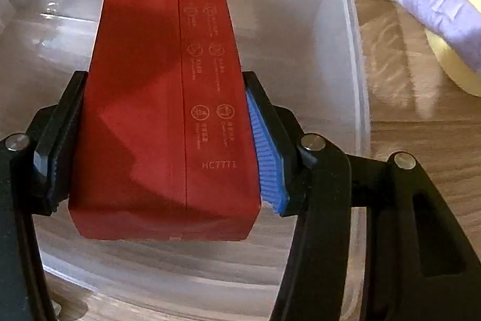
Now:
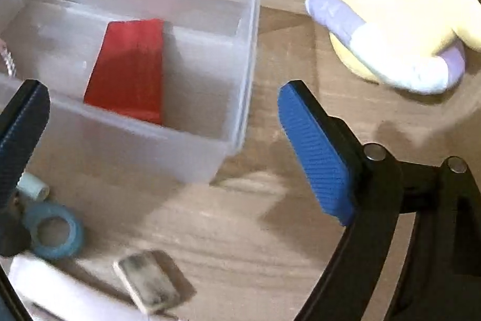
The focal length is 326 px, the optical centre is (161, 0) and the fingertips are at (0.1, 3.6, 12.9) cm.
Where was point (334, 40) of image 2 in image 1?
[440, 44]
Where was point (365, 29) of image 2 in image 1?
out of view
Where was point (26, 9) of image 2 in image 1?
[8, 32]
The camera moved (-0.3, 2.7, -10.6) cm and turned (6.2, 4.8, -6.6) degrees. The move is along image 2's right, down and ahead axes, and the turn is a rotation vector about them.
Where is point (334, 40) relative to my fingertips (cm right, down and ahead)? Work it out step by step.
In image 1: (440, 44)
Lens distortion: too large to triangulate
Depth by eye ~ 25.5 cm
Right of the camera ~ 15.2 cm
Down from the camera ~ 3.4 cm
From the fingertips = (right, down, depth) - fingertips = (15.2, 3.4, 25.5) - (0.1, 3.6, 12.9) = (15.1, -0.2, 12.6) cm
Between the fingers? no
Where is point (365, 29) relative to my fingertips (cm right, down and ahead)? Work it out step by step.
In image 1: out of view, so can't triangulate
Depth by eye ~ 20.1 cm
Right of the camera ~ 14.7 cm
Down from the camera ~ 2.1 cm
From the fingertips = (right, down, depth) - fingertips = (14.7, 2.1, 20.1) - (0.1, 3.6, 12.9) = (14.6, -1.5, 7.2) cm
Between the fingers? no
